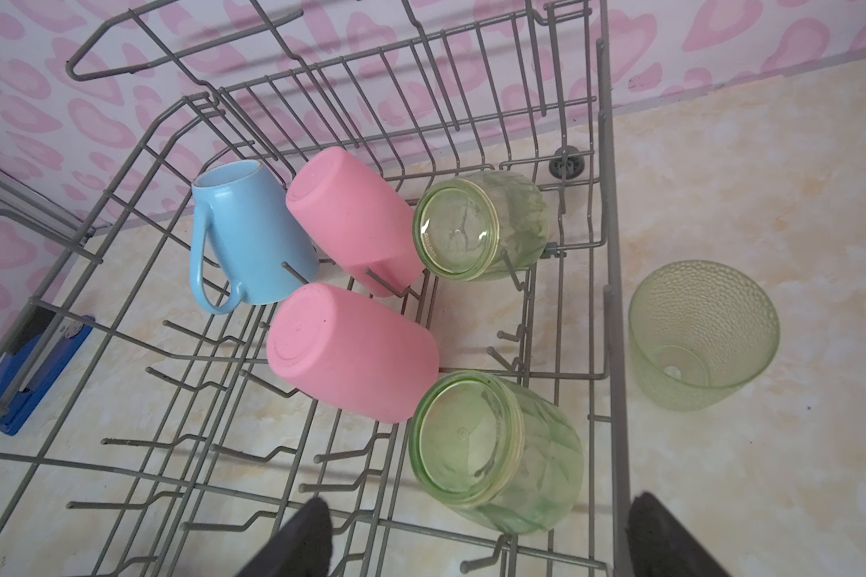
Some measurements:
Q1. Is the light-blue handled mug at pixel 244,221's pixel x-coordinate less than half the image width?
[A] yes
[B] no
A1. [A]

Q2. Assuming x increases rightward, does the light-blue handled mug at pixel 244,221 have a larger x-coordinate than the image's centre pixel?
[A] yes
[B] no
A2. [B]

